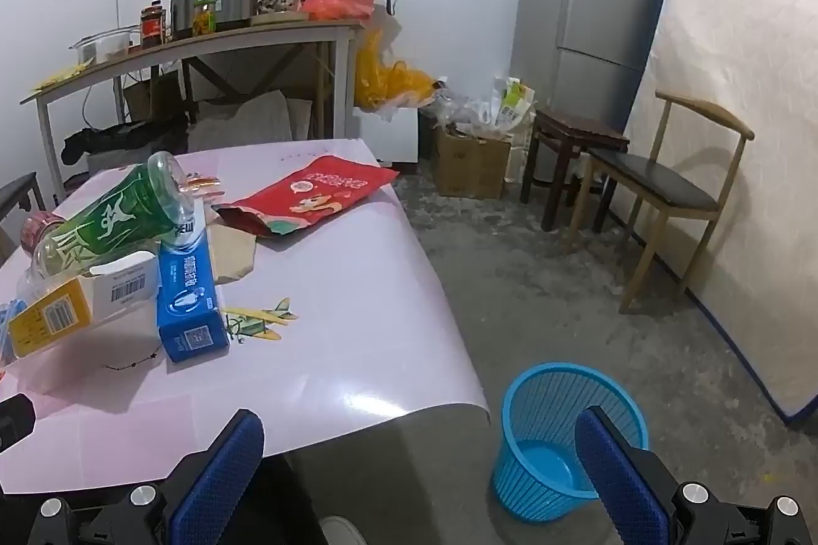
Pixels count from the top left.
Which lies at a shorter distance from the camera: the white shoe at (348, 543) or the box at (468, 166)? the white shoe
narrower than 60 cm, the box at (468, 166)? yes
